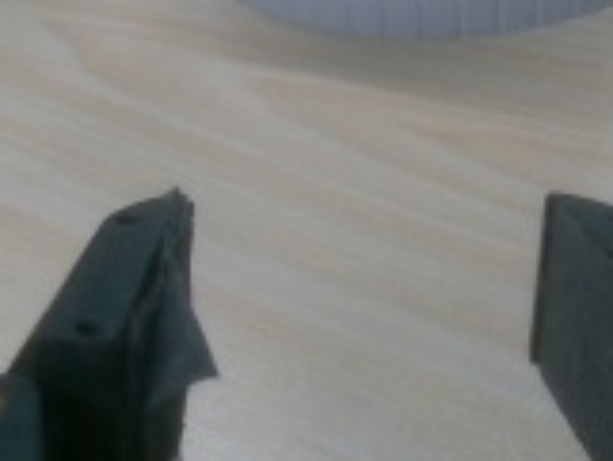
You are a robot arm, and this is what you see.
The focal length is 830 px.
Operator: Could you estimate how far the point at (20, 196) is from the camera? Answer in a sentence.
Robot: The distance between the lens and the point at (20, 196) is 200 mm.
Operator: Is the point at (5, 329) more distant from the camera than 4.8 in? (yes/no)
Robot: yes
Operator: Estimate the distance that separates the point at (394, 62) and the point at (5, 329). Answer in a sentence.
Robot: The segment joining the point at (394, 62) and the point at (5, 329) has a length of 118 mm.
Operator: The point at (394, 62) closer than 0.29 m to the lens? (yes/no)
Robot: yes
